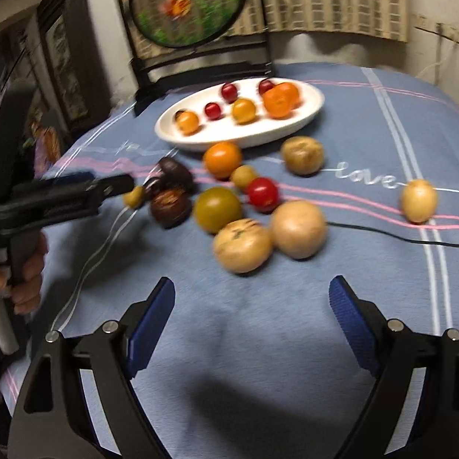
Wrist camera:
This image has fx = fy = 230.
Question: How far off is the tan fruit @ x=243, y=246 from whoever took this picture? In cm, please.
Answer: Looks like 15 cm.

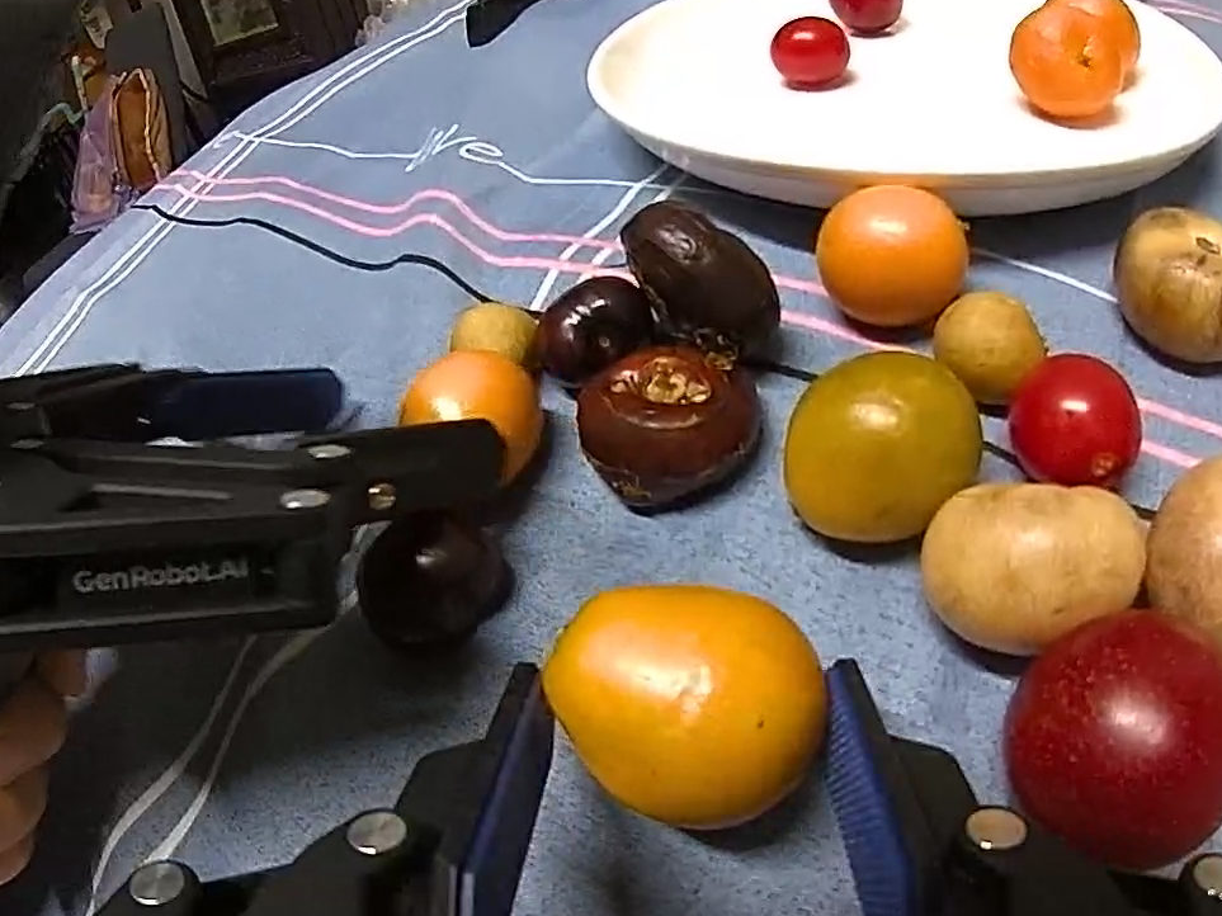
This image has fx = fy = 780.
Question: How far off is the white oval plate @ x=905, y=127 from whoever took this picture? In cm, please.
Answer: Looks like 26 cm.

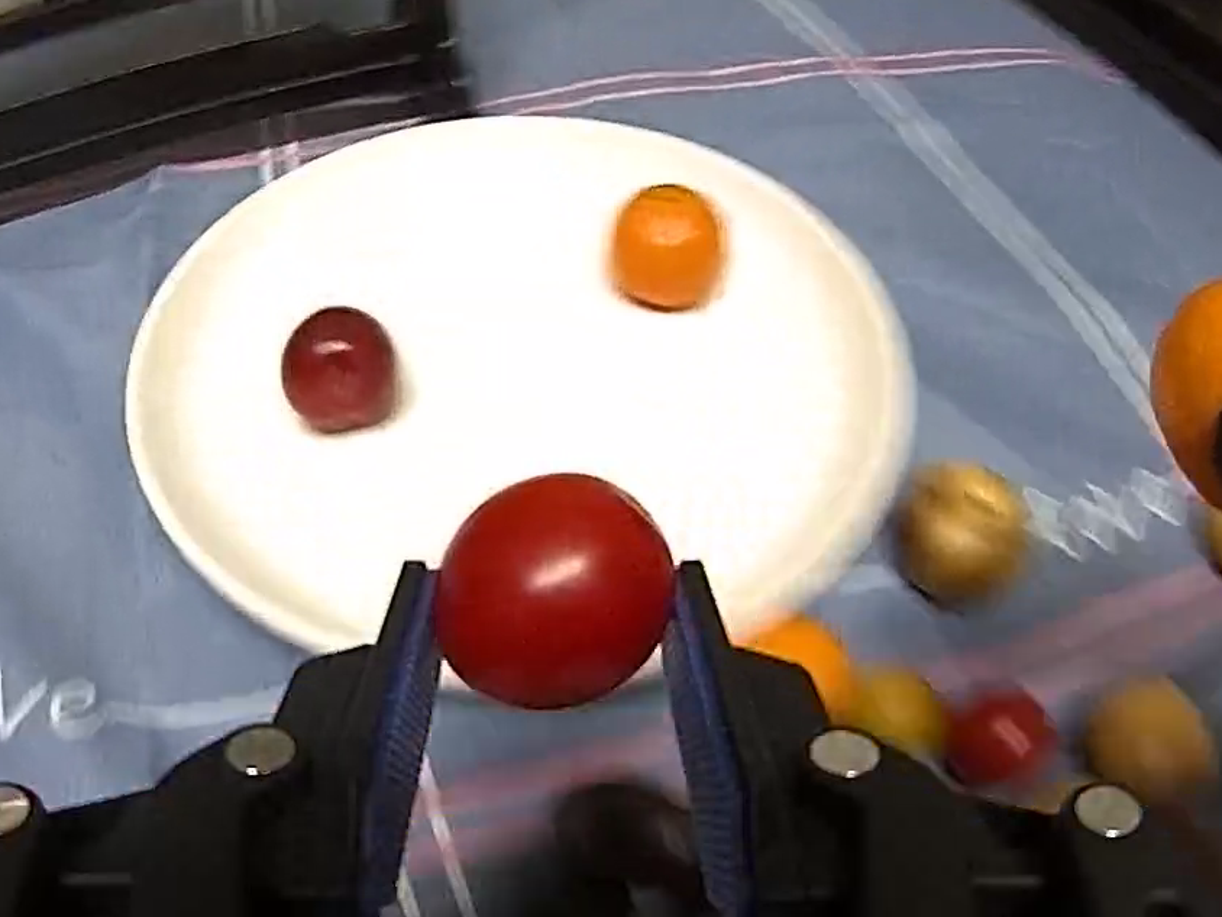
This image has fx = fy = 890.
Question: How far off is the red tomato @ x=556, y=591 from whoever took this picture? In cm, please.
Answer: Looks like 10 cm.

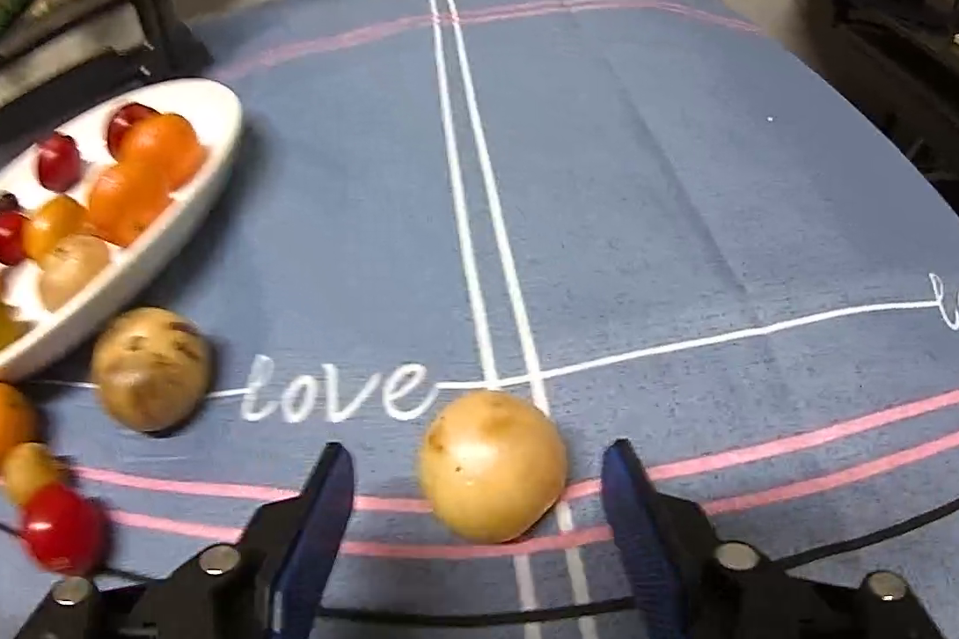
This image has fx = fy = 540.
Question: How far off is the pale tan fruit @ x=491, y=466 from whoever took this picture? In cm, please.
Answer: Looks like 12 cm.

